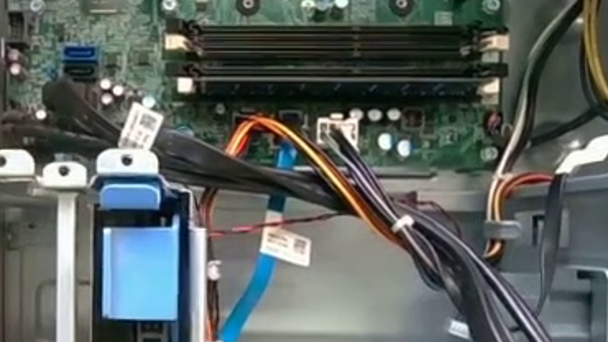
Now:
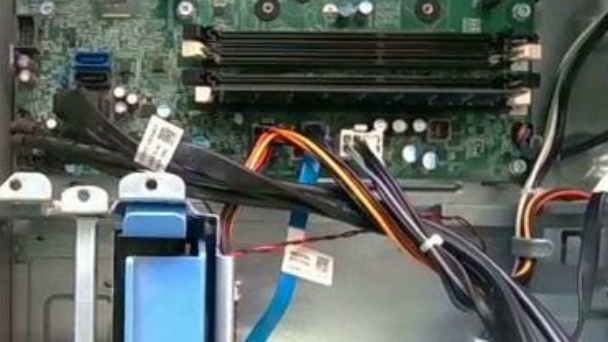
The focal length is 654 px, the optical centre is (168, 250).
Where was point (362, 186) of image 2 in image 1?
[336, 171]
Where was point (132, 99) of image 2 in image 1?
[118, 91]
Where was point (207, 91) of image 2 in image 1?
[189, 82]
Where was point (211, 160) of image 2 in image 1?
[191, 145]
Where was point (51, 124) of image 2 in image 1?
[41, 115]
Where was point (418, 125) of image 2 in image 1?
[392, 114]
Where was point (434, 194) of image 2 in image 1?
[410, 181]
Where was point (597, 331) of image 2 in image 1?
[568, 312]
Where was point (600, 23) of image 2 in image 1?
[566, 16]
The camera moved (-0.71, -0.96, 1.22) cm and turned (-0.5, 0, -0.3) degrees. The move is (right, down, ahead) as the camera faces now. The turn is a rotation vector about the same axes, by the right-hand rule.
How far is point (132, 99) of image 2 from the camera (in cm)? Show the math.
In image 1: (118, 91)
Lens distortion: small
With the camera's turn undone = (118, 91) rotated by (0.5, 0, 0.3) degrees = (119, 85)
Shift in y = 85 - 99 = -14 px
Pixels from centre = 85 - 250 = -165 px
Depth = (focal length × move down - pixels from centre × move ahead) / shift = (654 × (-0.96) - (-165) × 1.22) / (-14) = (-627.84 - (-201.3)) / (-14) = -426.54 / (-14) = 30.5 cm
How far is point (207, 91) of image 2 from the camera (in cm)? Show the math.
In image 1: (189, 82)
Lens distortion: small
With the camera's turn undone = (189, 82) rotated by (0.5, 0, 0.3) degrees = (190, 76)
Shift in x = 190 - 207 = -17 px
Pixels from centre = 190 - 168 = 22 px
Depth = (focal length × move right - pixels from centre × move ahead) / shift = (654 × (-0.71) - 22 × 1.22) / (-17) = (-464.34 - 26.84) / (-17) = -491.18 / (-17) = 28.9 cm
